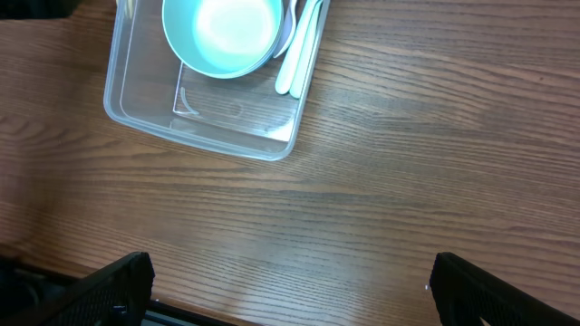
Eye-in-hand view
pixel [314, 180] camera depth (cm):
34.5
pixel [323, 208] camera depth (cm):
34.6
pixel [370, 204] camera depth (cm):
33.7
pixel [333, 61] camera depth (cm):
33.1
